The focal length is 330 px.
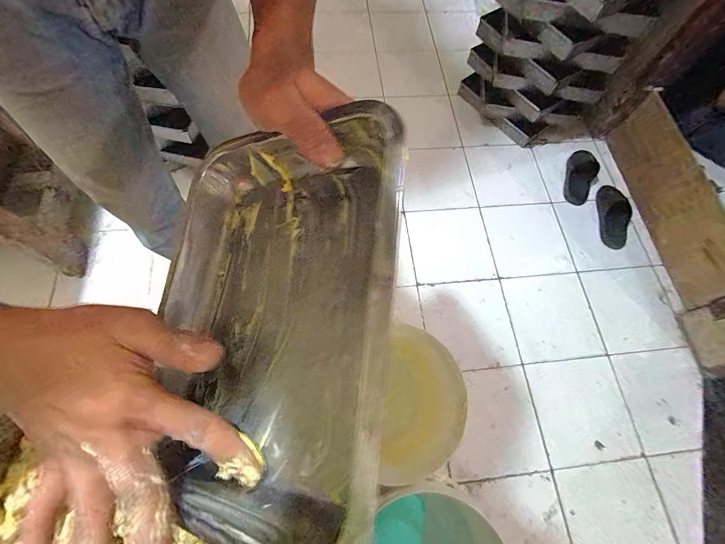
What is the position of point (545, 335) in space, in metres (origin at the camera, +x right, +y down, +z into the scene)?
(0.606, 0.208, 1.078)

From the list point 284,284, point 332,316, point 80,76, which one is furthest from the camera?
point 80,76

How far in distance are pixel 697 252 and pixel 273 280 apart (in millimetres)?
1487

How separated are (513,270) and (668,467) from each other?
688mm

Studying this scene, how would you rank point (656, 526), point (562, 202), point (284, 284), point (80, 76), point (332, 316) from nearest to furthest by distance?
1. point (332, 316)
2. point (284, 284)
3. point (80, 76)
4. point (656, 526)
5. point (562, 202)

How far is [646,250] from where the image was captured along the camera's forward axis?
1208mm

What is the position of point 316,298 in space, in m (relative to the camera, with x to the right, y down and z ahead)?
(-0.032, 0.018, 0.227)

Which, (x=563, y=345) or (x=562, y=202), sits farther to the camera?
(x=562, y=202)

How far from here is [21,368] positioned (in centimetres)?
18.7

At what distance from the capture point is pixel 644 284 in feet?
3.661

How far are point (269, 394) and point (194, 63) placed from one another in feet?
1.776

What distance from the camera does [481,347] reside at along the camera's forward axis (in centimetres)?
107.7

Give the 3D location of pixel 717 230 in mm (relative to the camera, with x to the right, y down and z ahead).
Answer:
(1103, -128, 1012)

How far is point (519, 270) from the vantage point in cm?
115.9

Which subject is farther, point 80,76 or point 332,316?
point 80,76

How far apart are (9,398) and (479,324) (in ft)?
3.610

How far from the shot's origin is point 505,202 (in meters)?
1.306

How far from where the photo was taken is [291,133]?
0.723 feet

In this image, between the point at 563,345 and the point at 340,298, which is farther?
the point at 563,345

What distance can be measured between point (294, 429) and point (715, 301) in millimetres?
1329

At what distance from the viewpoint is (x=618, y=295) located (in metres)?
1.116

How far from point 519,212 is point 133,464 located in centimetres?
136.6

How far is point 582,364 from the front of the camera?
3.427 feet
